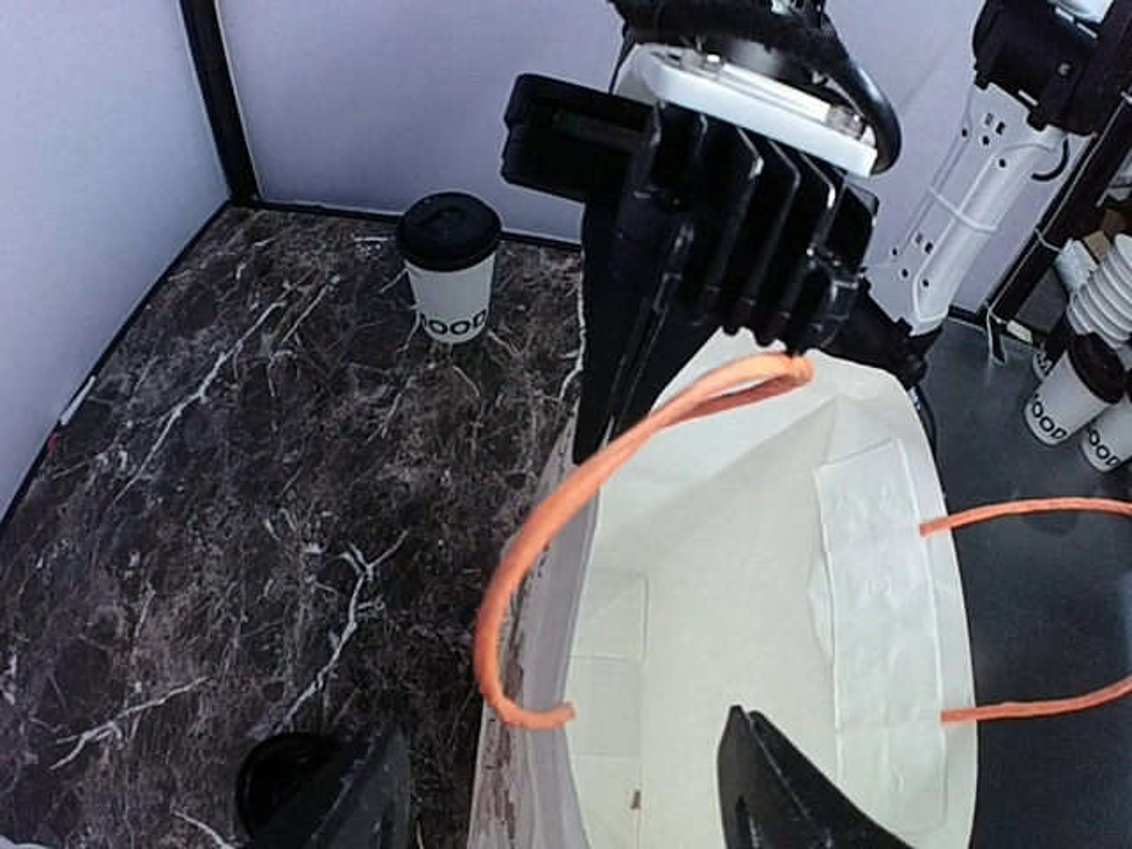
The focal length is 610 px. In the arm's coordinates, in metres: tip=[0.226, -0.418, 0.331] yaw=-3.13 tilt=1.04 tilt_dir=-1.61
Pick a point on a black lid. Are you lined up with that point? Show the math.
Black lid: at (450, 230)
Where the gripper would land if it went straight down: (526, 789)
Offset right in the image ≈ -0.068 m
Offset up in the image ≈ 0.390 m
Image right, in the arm's axes = (cos(yaw), sin(yaw)) = (cos(-3.13), sin(-3.13)) = (-1.000, -0.012)
Image up, in the arm's axes = (-sin(yaw), cos(yaw)) = (0.012, -1.000)
Move = offset right · image right + offset up · image up = -0.068 · (-1.000, -0.012) + 0.390 · (0.012, -1.000) = (0.073, -0.389) m
Goal = tip + move = (0.226, -0.418) + (0.073, -0.389) = (0.299, -0.807) m
Length of the move = √(0.073² + (-0.389)²) = 0.396 m
Lined up (within 0.02 m)? 0.396 ≥ 0.02, so no
